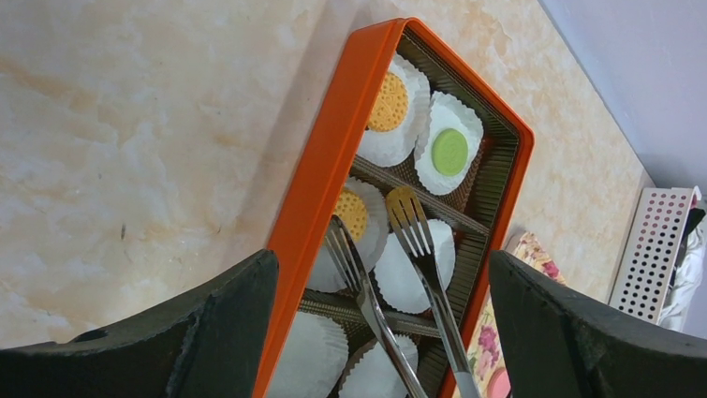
the orange box at 309,212 offset left or right of the gripper: 0.048 m left.
TCP lateral offset to the orange cookie at 390,111: 0.007 m right.
the orange cookie at 390,111 offset from fingertips along pointing direction: 0.192 m.
forward distance from the gripper tips along the gripper's pointing direction to the orange box at 309,212: 0.088 m.
